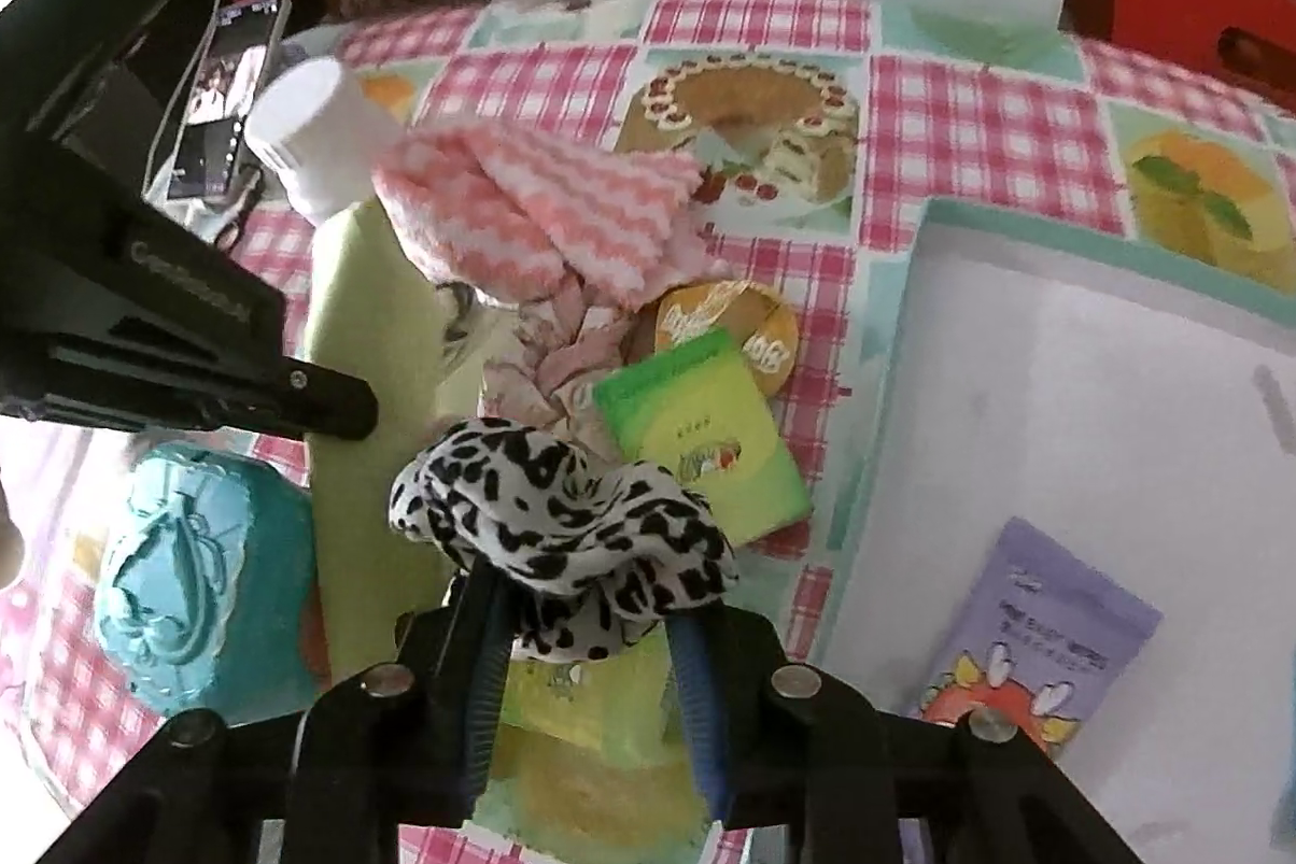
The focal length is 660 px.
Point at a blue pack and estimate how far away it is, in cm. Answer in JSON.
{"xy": [208, 557], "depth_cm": 15.9}
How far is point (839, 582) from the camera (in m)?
0.164
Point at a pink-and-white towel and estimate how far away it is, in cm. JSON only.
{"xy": [502, 208], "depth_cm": 25.0}
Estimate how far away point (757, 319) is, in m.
0.221
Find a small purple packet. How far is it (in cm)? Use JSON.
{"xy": [1040, 640], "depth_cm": 14.5}
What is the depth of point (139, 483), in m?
0.183
